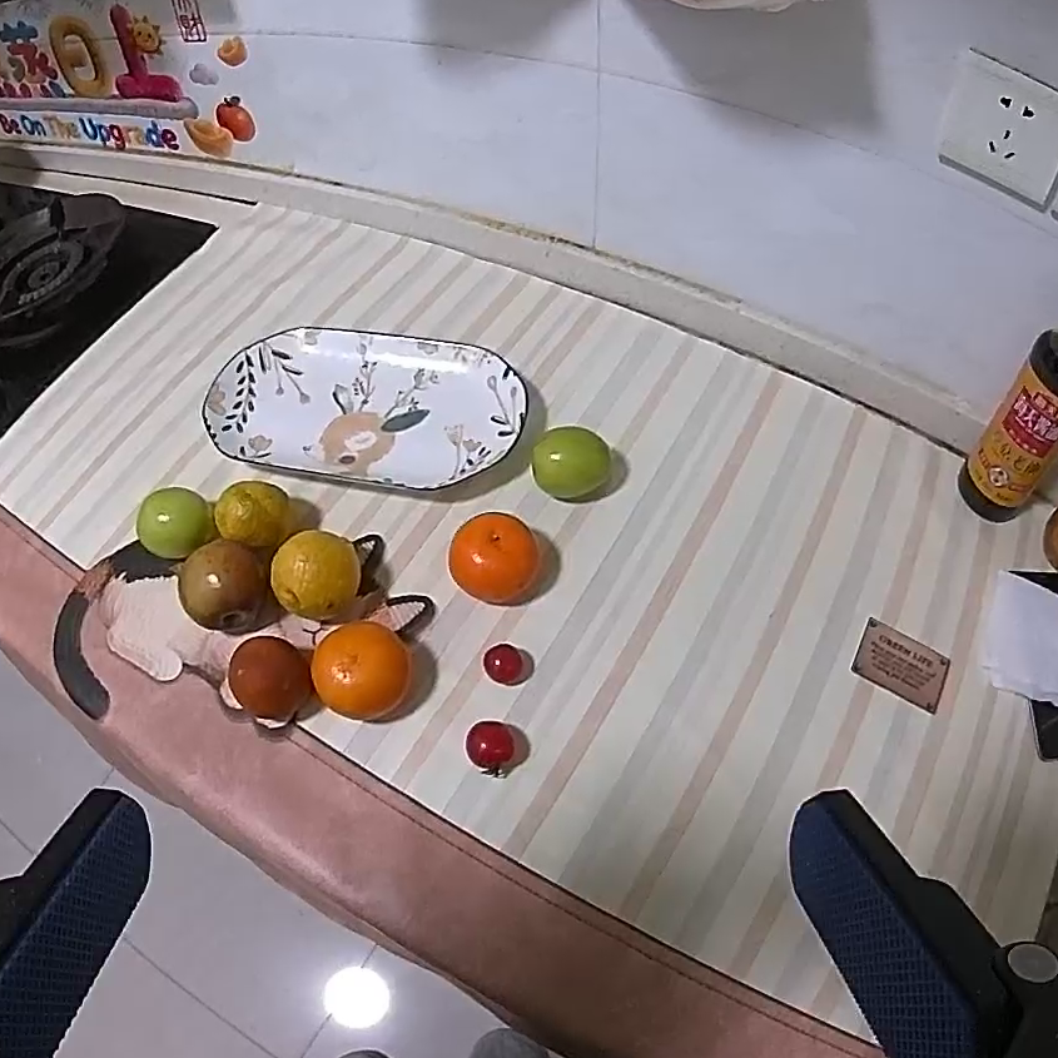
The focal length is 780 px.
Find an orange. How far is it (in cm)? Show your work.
Location: (359, 665)
Edges: (311, 670), (411, 670)
Size in pixels = 411 - 311 = 100 px
Real size: about 6.5 cm
Distance = focal length * real size / size in pixels = 780 * 6.5 / 100 = 50.7 cm
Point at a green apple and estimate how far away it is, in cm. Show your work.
Location: (569, 462)
Edges: (532, 463), (611, 463)
Size in pixels = 611 - 532 = 79 px
Real size: about 5.8 cm
Distance = focal length * real size / size in pixels = 780 * 5.8 / 79 = 57.3 cm
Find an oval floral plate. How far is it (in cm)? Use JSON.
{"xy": [352, 405], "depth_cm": 64.5}
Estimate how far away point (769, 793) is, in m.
0.46
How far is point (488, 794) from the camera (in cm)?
48.1
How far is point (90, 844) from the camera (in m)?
0.10
